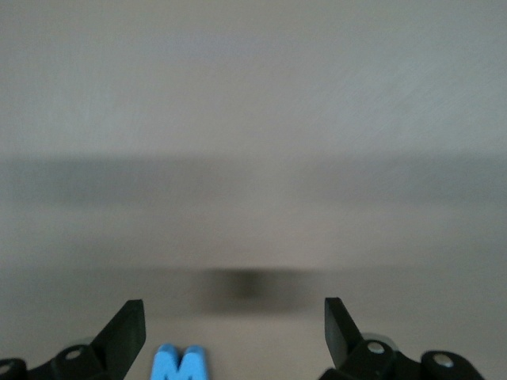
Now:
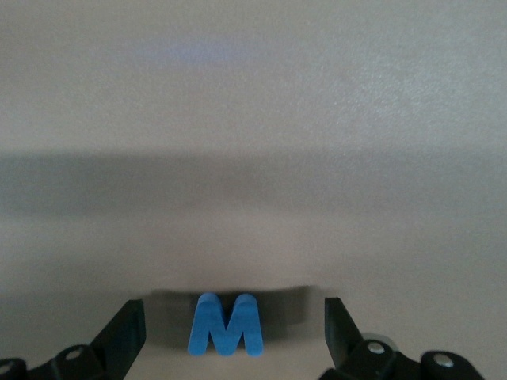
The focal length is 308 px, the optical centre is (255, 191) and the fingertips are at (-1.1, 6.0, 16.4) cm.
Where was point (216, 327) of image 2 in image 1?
[171, 372]
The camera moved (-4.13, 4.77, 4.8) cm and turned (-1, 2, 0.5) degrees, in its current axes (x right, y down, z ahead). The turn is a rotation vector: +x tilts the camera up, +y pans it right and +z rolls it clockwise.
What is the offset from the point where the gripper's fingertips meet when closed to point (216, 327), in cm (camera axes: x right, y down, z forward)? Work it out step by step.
Same point in image 1: (171, 372)
Lens distortion: small
Without the rotation = (171, 372) rotated by (1, -2, -0.5) degrees = (162, 367)
Shift in x = 162 − 216 = -54 px
Pixels from centre = 162 − 255 = -93 px
Depth = (focal length × move right − pixels from centre × move ahead) ÷ shift = (308 × (-4.13) − (-93) × 4.8) ÷ (-54) = (-1272.04 − (-446.4)) ÷ (-54) = -825.64 ÷ (-54) = 15.3 cm
Right of the camera = (x − centre x) × depth ÷ focal length = (216 − 255) × 15.3 ÷ 308 = -1.9 cm
Down from the camera = (y − centre y) × depth ÷ focal length = (327 − 191) × 15.3 ÷ 308 = 6.8 cm
From the fingertips = (right, down, depth) − fingertips = (-1.9, 6.8, 15.3) − (-1.1, 6.0, 16.4) = (-0.8, 0.8, -1.1) cm
Would closing now pinch that exact spot? yes
